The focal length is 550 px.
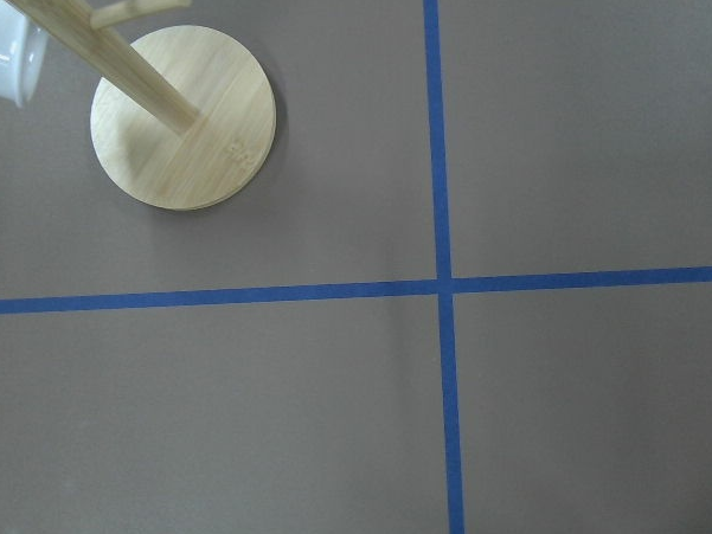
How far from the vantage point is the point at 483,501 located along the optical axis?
0.36m

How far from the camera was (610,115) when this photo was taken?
368 millimetres

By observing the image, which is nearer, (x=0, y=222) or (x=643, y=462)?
(x=643, y=462)

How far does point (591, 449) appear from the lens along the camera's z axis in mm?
358

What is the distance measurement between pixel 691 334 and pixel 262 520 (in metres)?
0.31

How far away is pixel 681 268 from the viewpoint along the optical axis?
0.36 m

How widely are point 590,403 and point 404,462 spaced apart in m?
0.13

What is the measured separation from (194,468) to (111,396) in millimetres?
76

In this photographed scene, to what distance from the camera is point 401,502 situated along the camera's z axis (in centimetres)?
36.5

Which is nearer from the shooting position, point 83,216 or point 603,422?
point 603,422

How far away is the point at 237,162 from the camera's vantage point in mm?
373

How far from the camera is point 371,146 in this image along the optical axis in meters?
0.38

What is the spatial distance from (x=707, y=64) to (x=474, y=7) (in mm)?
162

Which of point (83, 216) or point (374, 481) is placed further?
point (83, 216)

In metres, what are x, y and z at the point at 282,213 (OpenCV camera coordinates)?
(-0.051, -0.037, 0.381)

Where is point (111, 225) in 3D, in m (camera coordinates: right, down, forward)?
(-0.171, -0.029, 0.390)

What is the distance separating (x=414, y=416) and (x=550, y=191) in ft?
0.58

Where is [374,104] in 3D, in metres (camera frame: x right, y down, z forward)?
(0.013, -0.112, 0.380)

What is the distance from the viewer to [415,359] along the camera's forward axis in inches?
14.55

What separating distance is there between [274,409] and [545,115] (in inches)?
10.68

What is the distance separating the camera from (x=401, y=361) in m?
0.37
